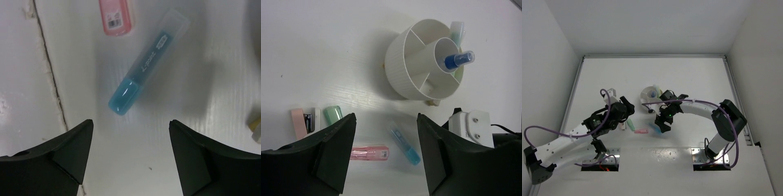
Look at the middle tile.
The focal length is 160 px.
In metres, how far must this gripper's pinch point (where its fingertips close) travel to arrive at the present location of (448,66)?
0.17

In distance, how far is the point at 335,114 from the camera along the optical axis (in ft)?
0.93

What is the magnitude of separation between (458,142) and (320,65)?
0.27 meters

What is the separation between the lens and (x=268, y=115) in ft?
0.80

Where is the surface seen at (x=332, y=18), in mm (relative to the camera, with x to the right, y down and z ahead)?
(-113, -148, 295)

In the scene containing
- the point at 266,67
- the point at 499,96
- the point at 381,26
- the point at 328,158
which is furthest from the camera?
the point at 499,96

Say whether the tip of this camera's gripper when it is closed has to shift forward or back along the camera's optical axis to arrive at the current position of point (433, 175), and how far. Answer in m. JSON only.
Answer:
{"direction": "back", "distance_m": 0.053}

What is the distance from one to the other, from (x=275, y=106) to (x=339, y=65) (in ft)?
0.40

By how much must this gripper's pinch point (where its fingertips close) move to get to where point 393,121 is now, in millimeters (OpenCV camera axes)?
(8, 32, 199)

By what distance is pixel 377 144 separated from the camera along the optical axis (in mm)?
327

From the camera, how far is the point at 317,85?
278mm

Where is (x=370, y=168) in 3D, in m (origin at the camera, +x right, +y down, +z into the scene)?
(-0.046, 0.140, 0.317)

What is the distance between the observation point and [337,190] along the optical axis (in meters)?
0.10

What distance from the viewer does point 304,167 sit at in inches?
2.57

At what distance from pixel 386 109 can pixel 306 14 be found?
22.8 centimetres

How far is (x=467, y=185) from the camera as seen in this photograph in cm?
5.8

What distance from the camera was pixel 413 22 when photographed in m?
0.39

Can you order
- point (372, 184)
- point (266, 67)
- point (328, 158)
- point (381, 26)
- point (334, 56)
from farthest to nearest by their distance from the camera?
point (381, 26)
point (372, 184)
point (334, 56)
point (266, 67)
point (328, 158)

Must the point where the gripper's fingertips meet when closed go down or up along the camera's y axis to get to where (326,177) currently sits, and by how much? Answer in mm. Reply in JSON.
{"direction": "down", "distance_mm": 25}

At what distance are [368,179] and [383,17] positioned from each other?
34.0 cm

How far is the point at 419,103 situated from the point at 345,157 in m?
0.28

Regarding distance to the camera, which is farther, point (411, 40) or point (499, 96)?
point (499, 96)

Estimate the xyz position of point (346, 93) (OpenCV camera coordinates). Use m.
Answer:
(-0.087, -0.009, 0.302)

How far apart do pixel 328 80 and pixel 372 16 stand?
165mm

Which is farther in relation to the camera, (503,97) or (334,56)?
(503,97)

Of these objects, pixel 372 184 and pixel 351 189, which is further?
pixel 372 184

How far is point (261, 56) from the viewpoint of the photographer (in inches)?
9.53
